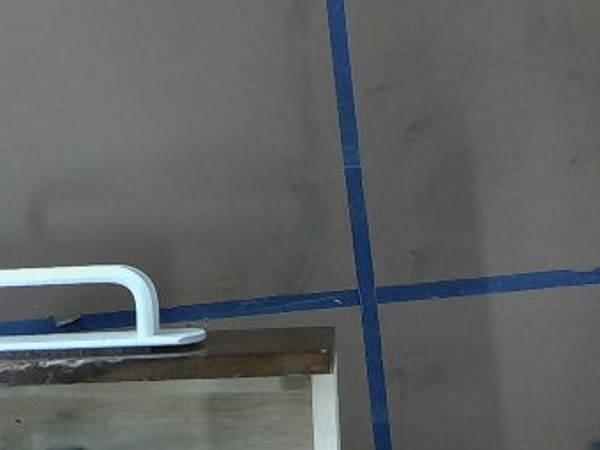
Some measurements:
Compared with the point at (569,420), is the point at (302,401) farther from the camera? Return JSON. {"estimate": false}
